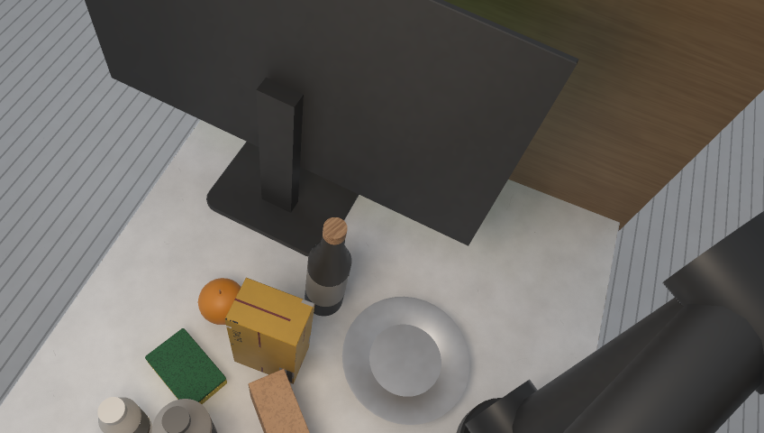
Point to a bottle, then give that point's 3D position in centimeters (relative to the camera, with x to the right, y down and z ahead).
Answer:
(122, 417), at (-30.3, 23.5, 70.5)

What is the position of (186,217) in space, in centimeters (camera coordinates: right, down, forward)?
(-31.8, 0.2, 97.6)

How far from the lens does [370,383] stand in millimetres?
878

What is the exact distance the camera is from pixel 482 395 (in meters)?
0.903

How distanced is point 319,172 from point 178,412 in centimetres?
39.3

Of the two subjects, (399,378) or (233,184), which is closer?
(399,378)

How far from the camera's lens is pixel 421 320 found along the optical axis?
0.939 m

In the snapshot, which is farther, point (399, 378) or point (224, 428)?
point (399, 378)

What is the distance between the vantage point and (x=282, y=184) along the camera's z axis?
934mm

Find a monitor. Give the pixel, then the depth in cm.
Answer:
(342, 103), 76.1 cm

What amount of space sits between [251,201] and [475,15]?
0.543 metres

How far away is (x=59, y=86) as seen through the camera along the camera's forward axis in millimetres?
1895

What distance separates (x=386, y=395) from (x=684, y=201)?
1571 mm

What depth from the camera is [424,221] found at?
89.5 centimetres

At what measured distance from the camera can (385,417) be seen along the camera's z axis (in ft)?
2.797

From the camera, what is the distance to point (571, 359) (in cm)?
95.3

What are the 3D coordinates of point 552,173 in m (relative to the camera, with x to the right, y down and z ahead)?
(0.299, -0.075, 1.055)

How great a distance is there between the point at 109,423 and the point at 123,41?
519mm

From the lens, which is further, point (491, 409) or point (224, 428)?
point (224, 428)
